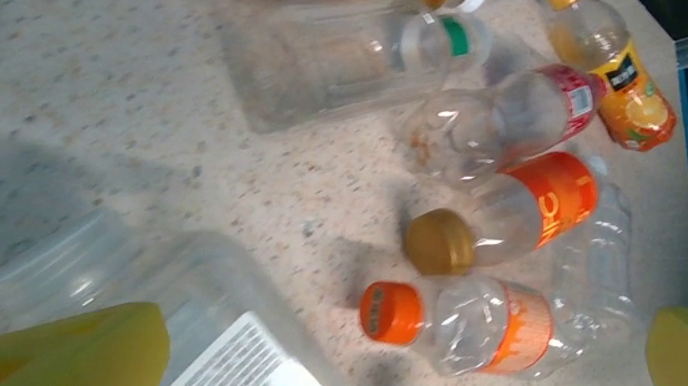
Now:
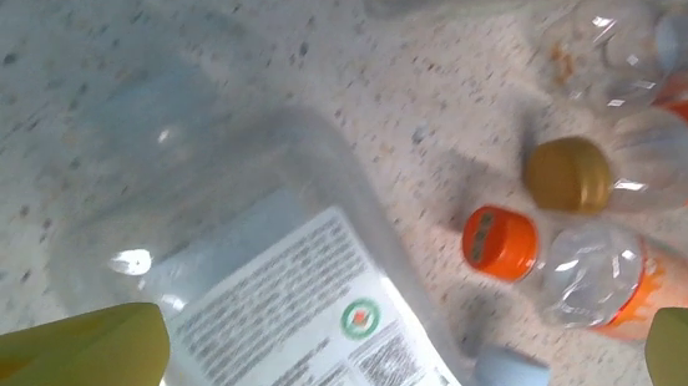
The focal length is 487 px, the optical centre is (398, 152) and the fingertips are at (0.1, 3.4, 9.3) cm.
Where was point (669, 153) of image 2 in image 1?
[515, 210]
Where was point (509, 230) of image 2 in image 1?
[397, 301]
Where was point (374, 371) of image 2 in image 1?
out of view
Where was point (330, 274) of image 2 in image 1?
[250, 374]
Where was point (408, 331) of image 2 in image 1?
out of view
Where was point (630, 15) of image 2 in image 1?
[465, 106]
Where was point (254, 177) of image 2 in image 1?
[171, 301]
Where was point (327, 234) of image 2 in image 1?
[244, 339]
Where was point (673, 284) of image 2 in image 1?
[535, 318]
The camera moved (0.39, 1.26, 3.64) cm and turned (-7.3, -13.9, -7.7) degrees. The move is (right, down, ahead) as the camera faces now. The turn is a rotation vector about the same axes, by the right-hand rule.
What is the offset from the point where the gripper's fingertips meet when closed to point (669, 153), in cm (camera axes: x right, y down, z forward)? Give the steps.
Match in image 1: (515, 210)
Lens distortion: small, but there's too little parallax to triangulate reliably
Depth by eye ≈ 24.0 cm
Right of the camera ≈ 13.5 cm
Down from the camera ≈ 0.1 cm
Offset = (right, down, depth) − fingertips = (13.5, 0.1, 24.0) − (0.1, 3.4, 9.3) = (13.4, -3.3, 14.7) cm
Between the fingers? no
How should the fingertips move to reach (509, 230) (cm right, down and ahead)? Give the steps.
Match in image 1: (397, 301)
Lens distortion: small
Corrected for the turn = (397, 301) rotated by (7.3, 13.9, 7.7) degrees = (499, 244)
Parallax in y = 244 − 230 = 14 px
Pixels from centre = 244 − 152 = 92 px
Depth = (focal length × move down − pixels from centre × move ahead) / parallax = (487 × 1.26 − 92 × 3.64) / 14 = (613.62 − 334.88) / 14 = 278.74 / 14 = 19.9 cm
Right of the camera = (x − centre x) × depth / focal length = (509 − 398) × 19.9 / 487 = 4.5 cm
Down from the camera = (y − centre y) × depth / focal length = (230 − 152) × 19.9 / 487 = 3.2 cm
Offset = (right, down, depth) − fingertips = (4.5, 3.2, 19.9) − (0.1, 3.4, 9.3) = (4.4, -0.2, 10.6) cm
Between the fingers? no
